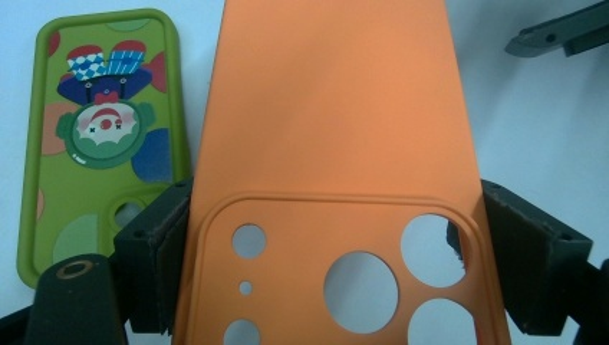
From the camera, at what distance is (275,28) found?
3.41 inches

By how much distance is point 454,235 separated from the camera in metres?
0.075

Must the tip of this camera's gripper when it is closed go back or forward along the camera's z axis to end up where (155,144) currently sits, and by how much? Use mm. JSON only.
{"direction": "forward", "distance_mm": 46}

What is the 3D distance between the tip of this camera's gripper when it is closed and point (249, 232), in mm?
64

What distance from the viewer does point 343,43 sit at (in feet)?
0.282

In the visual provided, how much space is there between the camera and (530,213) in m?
0.066

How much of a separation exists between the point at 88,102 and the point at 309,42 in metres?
0.140

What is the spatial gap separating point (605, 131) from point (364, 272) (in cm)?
17.6

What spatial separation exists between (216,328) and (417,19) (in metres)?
0.096

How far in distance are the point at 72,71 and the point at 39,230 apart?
87 mm

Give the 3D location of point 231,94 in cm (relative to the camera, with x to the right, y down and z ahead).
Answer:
(-1.8, -2.0, 8.0)

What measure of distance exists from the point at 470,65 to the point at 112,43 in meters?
0.219

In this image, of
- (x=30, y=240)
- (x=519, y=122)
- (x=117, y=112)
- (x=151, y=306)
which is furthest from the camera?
(x=519, y=122)

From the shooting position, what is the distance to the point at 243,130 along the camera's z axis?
77 millimetres

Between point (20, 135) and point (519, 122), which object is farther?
point (519, 122)

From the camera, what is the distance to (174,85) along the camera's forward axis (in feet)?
0.561

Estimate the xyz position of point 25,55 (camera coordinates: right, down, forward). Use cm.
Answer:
(-16.5, -6.9, 18.4)

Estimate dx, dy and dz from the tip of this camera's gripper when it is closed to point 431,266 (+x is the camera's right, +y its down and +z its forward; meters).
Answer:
(0.055, 0.042, 0.046)

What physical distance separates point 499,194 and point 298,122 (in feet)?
0.167

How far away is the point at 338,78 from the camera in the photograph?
82 millimetres

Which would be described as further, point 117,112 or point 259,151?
point 117,112

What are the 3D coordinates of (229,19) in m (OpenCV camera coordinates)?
(-0.021, -0.043, 0.087)

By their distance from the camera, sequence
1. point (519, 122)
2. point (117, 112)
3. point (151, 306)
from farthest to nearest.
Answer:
point (519, 122)
point (117, 112)
point (151, 306)

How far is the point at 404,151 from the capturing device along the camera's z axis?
0.249 ft

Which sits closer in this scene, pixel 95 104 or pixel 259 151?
pixel 259 151

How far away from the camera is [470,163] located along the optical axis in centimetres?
7.6

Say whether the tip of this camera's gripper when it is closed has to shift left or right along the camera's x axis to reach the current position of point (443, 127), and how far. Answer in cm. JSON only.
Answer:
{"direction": "right", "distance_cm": 2.5}
